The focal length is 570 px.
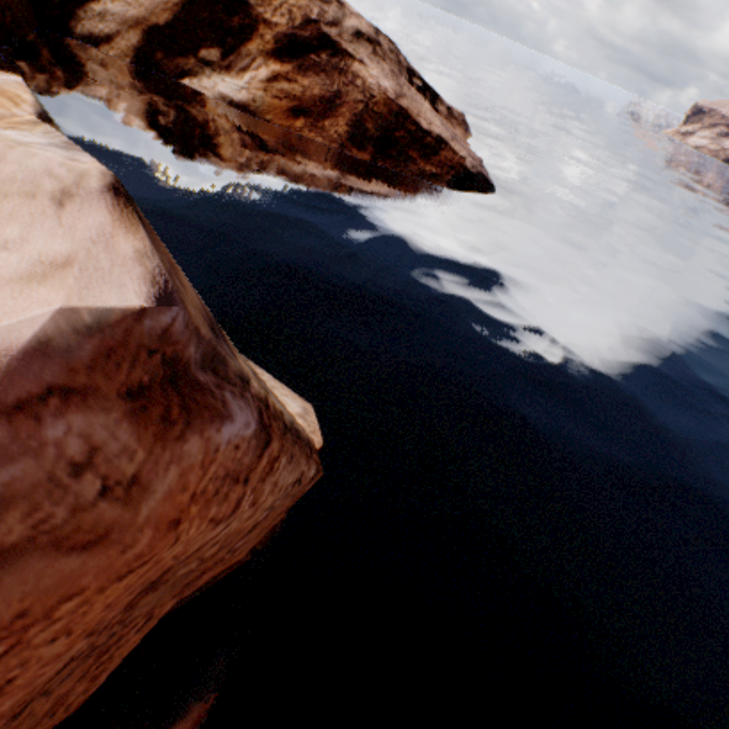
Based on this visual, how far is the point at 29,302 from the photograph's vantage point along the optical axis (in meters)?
4.13

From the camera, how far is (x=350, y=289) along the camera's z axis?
21206 mm

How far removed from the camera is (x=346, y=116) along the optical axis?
34.0 meters

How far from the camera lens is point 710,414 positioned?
22819 mm

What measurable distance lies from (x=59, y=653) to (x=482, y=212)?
106ft

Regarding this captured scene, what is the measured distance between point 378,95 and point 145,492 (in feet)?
111

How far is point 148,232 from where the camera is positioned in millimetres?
5207

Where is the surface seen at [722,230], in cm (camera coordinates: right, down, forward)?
(3857, -1431, 5662)

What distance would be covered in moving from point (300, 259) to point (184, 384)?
1714cm

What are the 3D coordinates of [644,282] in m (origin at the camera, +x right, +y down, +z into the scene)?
(17.47, -5.12, 33.71)

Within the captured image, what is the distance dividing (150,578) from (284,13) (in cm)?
3657

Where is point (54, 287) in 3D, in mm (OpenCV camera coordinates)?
(-2173, -572, 4224)

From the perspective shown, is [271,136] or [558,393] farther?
[271,136]

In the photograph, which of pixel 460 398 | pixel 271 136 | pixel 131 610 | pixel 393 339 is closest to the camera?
pixel 131 610

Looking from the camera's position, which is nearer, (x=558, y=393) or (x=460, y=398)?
(x=460, y=398)

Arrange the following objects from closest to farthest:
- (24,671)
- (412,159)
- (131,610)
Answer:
(24,671)
(131,610)
(412,159)

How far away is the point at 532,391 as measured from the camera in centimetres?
1986

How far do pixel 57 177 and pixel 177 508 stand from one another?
2960 millimetres

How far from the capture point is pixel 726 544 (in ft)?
55.0

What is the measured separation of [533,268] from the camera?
96.2ft

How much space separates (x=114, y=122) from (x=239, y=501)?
25808 mm

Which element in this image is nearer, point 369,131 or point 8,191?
point 8,191

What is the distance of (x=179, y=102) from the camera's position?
31.2 metres
